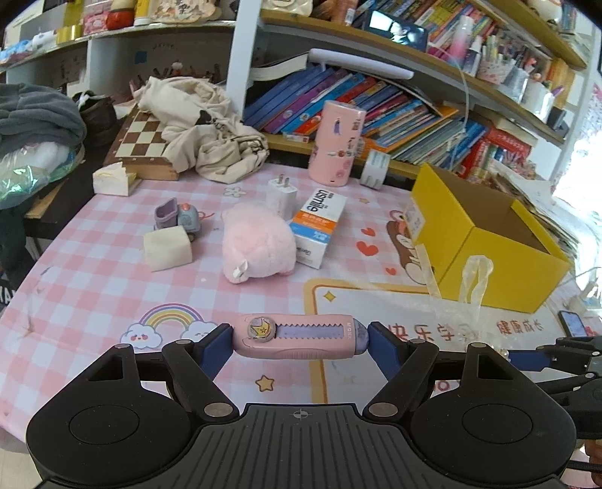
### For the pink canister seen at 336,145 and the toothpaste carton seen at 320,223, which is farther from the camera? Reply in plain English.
When the pink canister seen at 336,145 and the toothpaste carton seen at 320,223 are compared by camera distance, the farther is the pink canister.

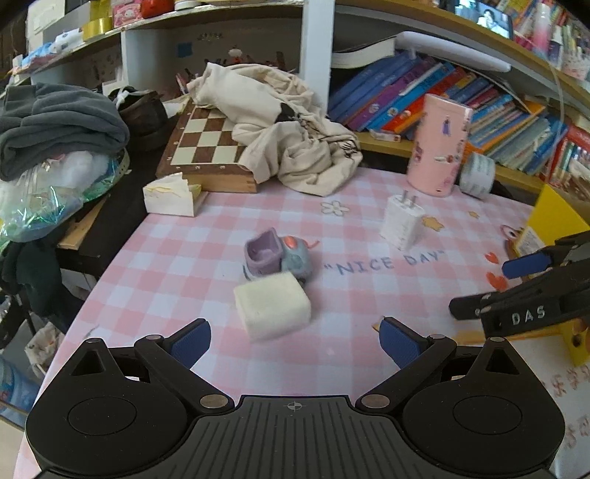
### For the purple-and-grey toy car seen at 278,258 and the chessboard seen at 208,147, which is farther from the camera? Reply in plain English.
When the purple-and-grey toy car seen at 278,258 and the chessboard seen at 208,147 are compared by camera distance, the farther is the chessboard.

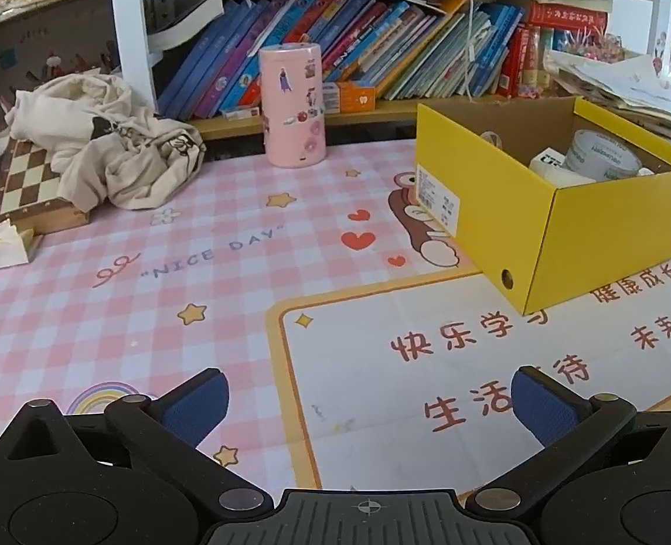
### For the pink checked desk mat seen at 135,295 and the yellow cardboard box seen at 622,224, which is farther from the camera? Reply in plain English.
When the pink checked desk mat seen at 135,295 and the yellow cardboard box seen at 622,224 are compared by camera distance, the farther is the pink checked desk mat.

